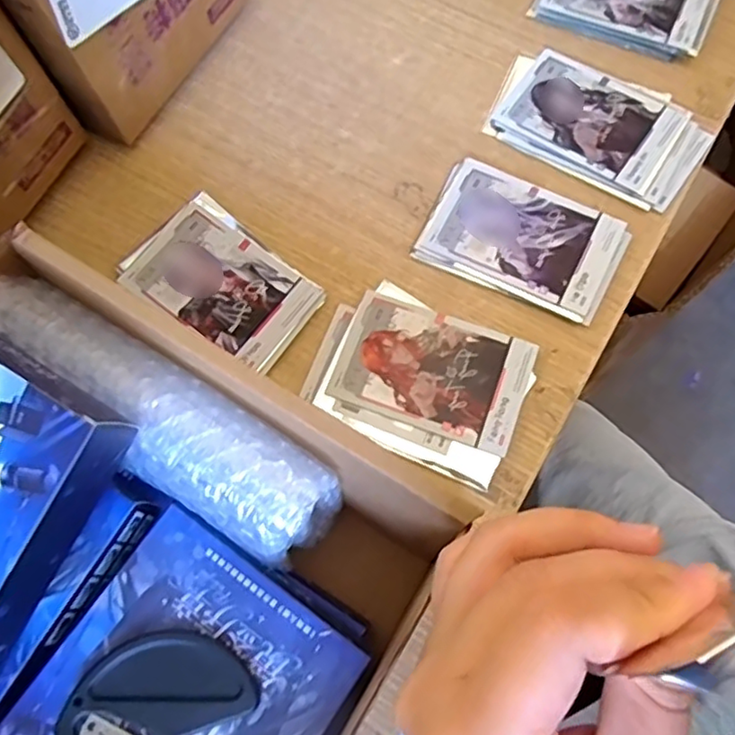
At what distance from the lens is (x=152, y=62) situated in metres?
0.365

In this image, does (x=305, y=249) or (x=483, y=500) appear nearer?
(x=483, y=500)

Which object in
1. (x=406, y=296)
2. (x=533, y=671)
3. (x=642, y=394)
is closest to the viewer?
(x=533, y=671)

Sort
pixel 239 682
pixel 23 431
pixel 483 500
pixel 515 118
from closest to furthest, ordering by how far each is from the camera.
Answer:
1. pixel 23 431
2. pixel 239 682
3. pixel 483 500
4. pixel 515 118

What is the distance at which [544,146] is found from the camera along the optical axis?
1.242 feet

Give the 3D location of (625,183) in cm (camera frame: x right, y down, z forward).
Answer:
(15.2, -10.8, 36.6)

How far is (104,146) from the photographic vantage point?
390 millimetres

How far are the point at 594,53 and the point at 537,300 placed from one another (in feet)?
0.604

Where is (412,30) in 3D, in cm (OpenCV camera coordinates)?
(3.0, -22.5, 41.7)

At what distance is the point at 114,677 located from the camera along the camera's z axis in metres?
0.232

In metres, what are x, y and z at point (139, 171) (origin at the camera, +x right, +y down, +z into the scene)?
(-0.140, -0.121, 0.384)

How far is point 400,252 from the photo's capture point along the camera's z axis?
0.361 meters

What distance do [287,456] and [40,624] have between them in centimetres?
11.5

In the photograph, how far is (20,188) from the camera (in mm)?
346

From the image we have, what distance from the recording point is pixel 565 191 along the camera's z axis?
1.226 ft

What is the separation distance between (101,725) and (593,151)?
14.87 inches

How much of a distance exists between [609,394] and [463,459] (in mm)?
838

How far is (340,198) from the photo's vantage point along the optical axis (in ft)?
1.231

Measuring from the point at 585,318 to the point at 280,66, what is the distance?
0.255m

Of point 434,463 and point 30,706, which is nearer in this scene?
point 30,706

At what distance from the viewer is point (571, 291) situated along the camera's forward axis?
34.3cm

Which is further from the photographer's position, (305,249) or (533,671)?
(305,249)

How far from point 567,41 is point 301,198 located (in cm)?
20.5
